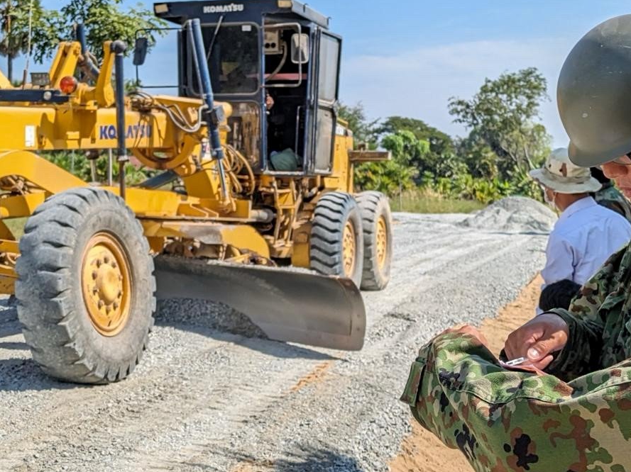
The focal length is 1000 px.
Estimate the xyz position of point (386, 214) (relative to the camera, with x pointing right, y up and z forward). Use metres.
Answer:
(0.84, 0.27, 12.13)

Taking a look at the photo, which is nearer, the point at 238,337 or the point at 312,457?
the point at 312,457

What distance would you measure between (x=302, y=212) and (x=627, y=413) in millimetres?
9852

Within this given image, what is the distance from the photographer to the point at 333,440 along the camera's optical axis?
601cm

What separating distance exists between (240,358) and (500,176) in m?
30.7

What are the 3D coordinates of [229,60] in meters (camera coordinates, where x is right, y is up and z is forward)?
(-0.87, 1.78, 10.03)

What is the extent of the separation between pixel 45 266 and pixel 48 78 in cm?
199

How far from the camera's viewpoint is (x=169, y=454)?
17.6ft

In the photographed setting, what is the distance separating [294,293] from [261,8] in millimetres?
3115

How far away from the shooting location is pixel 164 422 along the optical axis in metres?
5.97

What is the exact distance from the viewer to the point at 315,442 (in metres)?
5.90

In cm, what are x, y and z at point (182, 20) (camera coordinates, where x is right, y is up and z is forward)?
(-134, 215, 985)

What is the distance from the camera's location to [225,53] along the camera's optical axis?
32.9 feet

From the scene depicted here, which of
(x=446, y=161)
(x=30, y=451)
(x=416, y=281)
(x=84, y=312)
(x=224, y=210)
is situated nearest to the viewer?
(x=30, y=451)

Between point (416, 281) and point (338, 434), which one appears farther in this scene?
point (416, 281)

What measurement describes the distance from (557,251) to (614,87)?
1.54 meters

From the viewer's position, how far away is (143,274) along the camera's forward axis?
22.8 feet

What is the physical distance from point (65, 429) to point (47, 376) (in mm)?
1127

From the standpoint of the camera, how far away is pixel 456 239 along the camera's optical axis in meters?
19.3

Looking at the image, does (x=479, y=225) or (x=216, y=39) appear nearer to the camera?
(x=216, y=39)

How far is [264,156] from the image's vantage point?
10.2m

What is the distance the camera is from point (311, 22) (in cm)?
1027

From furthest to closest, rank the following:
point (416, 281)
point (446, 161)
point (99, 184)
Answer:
point (446, 161)
point (416, 281)
point (99, 184)
